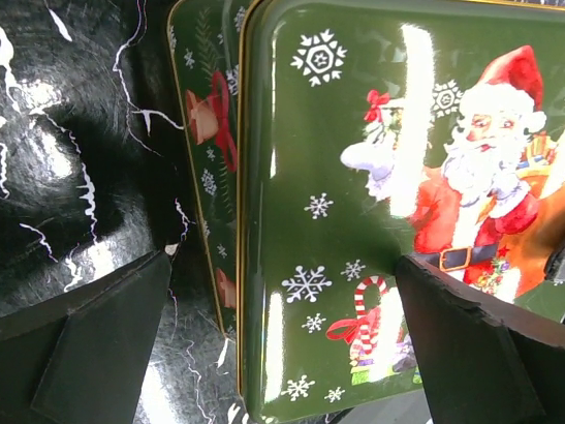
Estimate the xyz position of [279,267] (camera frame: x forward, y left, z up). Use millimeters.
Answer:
(133, 1, -18)

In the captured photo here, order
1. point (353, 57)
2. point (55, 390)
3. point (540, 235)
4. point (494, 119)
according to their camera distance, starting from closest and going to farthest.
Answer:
point (55, 390) < point (353, 57) < point (494, 119) < point (540, 235)

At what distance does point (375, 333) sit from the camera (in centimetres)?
16.4

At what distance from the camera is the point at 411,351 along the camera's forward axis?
0.580 feet

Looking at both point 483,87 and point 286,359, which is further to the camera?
point 286,359

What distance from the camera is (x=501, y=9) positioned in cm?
12.1

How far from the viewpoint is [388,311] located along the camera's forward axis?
16.0cm

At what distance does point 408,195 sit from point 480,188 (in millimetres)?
32

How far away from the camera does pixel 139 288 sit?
123 mm

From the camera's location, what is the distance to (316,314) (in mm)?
148

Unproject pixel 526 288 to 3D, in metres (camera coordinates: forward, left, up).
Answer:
(0.184, -0.113, -0.035)

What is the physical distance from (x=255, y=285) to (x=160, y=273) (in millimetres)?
35

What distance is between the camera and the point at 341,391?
173mm

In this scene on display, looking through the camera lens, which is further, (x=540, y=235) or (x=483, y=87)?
(x=540, y=235)

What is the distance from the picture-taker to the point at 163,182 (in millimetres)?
173

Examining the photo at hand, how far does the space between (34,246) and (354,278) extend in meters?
0.117

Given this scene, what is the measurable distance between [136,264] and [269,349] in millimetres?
57

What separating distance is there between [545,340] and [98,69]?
15.5cm

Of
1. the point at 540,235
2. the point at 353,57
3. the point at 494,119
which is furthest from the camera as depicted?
the point at 540,235

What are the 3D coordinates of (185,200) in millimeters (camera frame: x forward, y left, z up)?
(181, 43, 5)

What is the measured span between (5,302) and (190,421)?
0.393 ft

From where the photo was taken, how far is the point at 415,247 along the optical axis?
0.150m

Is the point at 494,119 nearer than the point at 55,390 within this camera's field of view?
No
